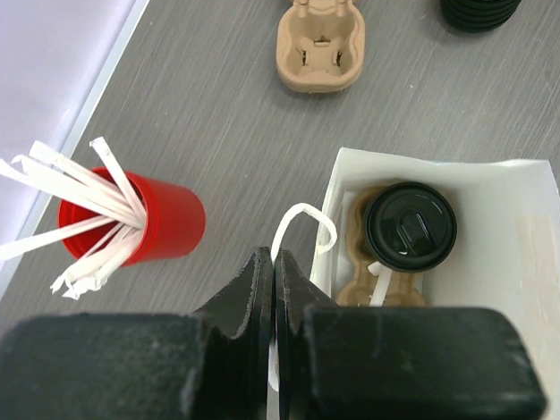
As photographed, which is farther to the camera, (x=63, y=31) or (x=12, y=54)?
(x=63, y=31)

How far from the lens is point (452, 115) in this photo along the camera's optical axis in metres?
0.452

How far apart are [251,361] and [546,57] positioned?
1.831 feet

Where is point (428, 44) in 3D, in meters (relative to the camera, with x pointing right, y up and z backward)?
(0.197, 0.220, -0.462)

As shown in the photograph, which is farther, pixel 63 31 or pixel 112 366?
pixel 63 31

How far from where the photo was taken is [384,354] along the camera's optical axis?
3.1 cm

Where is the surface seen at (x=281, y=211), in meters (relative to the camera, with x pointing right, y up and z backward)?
(0.002, -0.002, -0.482)

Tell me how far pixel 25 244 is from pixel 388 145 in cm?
42.5

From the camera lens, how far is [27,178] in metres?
0.327

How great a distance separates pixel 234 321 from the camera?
7.3 centimetres

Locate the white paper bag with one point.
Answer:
[530,263]

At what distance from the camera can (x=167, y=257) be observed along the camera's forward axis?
462mm

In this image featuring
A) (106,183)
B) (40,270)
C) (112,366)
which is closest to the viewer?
(112,366)

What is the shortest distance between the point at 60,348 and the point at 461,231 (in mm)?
352

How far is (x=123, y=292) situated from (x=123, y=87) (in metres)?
0.310

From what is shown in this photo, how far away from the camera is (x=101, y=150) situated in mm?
323

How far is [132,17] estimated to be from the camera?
538 millimetres

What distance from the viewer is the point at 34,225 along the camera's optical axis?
553 millimetres
